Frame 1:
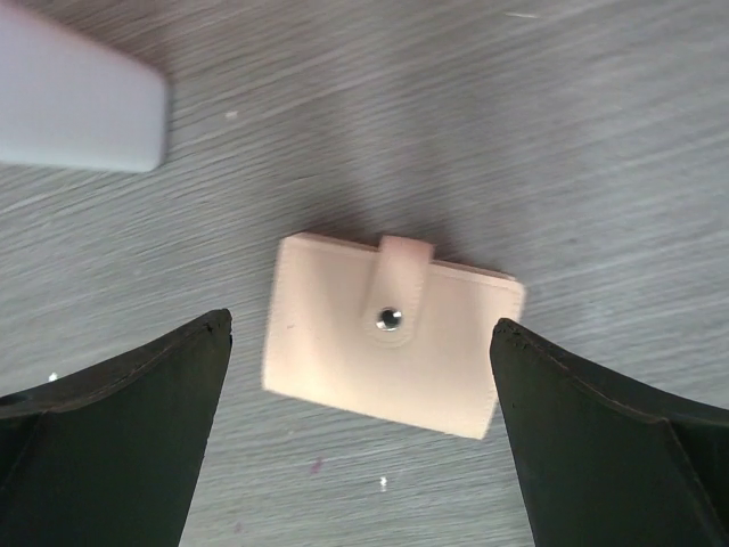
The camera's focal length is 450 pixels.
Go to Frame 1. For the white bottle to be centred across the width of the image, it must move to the right.
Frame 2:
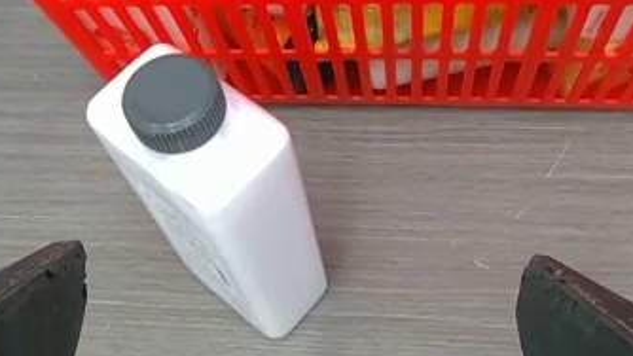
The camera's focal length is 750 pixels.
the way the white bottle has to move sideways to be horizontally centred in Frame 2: right.
